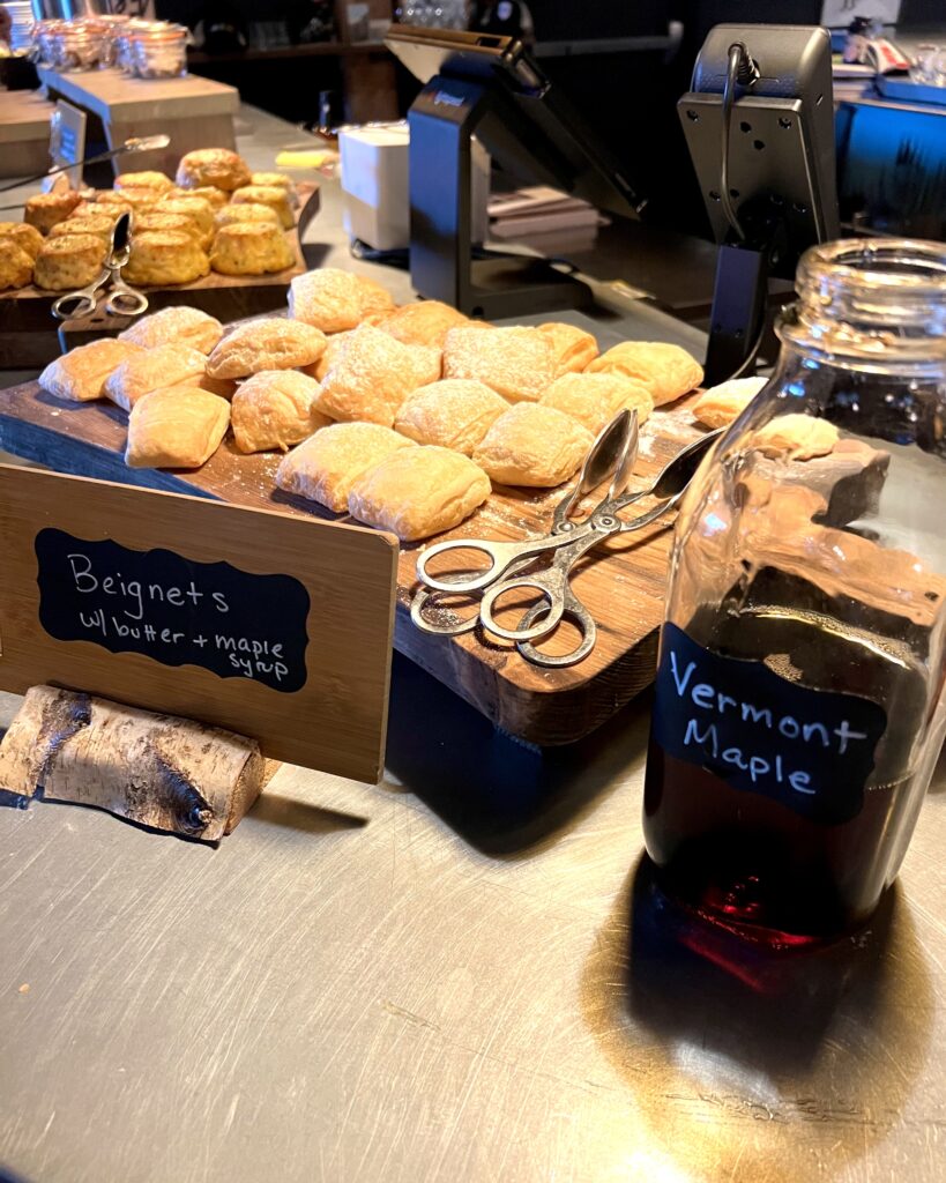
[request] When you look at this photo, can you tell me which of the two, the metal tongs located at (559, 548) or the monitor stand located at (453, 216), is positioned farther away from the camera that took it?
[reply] monitor stand
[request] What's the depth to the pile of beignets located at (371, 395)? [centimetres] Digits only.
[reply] 90.1
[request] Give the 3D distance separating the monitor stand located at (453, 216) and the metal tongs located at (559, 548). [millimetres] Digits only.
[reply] 554
